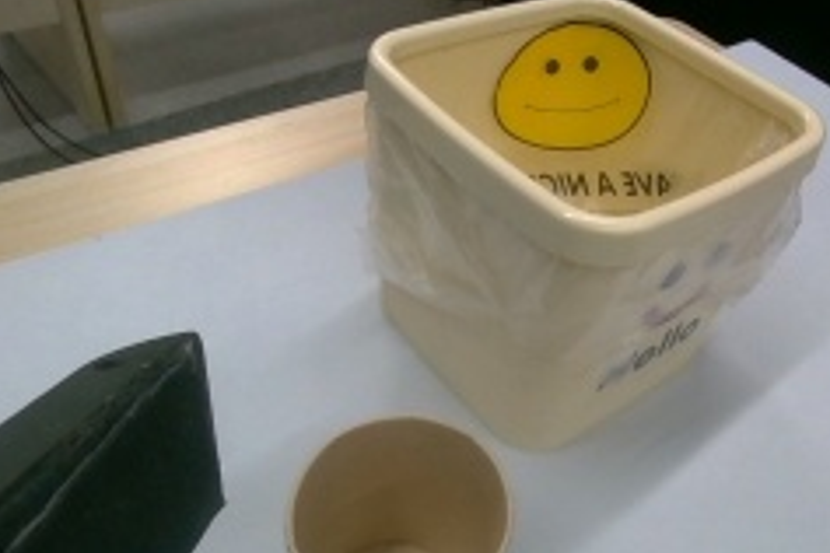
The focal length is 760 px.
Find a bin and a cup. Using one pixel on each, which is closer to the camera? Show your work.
Bin: at (593, 159), depth ≈ 42.4 cm
Cup: at (400, 509), depth ≈ 30.5 cm
Comparison: 30.5 < 42.4
Closer to the camera: cup
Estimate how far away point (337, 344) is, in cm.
39.2
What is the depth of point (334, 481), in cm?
27.2
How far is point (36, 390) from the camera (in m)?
0.347
